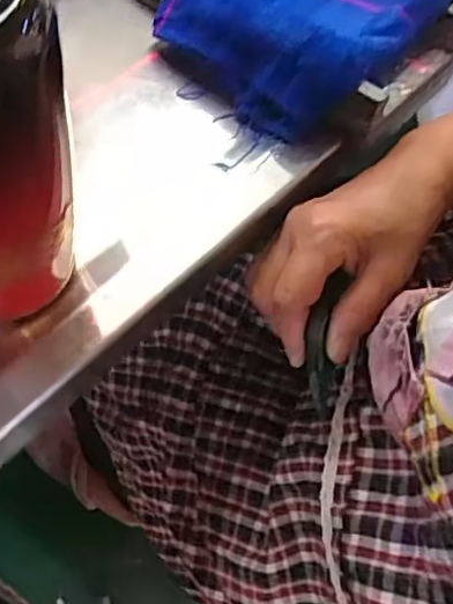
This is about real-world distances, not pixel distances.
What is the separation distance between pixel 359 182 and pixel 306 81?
2.59 inches

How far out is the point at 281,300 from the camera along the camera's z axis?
0.370 m

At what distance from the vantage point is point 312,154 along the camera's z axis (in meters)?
0.402

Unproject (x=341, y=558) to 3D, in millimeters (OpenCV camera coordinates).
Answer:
(62, 142, 388)

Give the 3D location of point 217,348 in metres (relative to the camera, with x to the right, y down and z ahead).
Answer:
(-0.008, 0.036, 0.528)

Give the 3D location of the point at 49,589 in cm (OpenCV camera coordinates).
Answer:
(-24.1, 38.9, 89.1)

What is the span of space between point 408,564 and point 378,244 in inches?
6.41

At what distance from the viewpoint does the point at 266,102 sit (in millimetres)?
401

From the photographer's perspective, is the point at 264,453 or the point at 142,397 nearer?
the point at 264,453

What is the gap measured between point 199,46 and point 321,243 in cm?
14.8

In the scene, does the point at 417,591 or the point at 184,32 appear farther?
the point at 184,32

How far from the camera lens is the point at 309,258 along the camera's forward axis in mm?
363

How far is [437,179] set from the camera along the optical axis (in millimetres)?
385

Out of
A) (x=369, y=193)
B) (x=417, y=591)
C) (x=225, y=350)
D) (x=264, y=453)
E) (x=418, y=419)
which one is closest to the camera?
(x=418, y=419)

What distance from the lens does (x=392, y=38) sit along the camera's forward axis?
1.319ft

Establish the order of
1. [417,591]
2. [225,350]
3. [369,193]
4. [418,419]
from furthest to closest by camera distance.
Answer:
[225,350] → [369,193] → [417,591] → [418,419]

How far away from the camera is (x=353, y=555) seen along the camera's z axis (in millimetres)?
384

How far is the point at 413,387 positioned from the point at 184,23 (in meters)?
0.257

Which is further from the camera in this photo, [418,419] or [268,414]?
[268,414]

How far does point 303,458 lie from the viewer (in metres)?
0.431

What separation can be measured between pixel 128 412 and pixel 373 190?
276 millimetres

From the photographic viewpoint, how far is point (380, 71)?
40.3 centimetres

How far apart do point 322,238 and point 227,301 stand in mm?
185
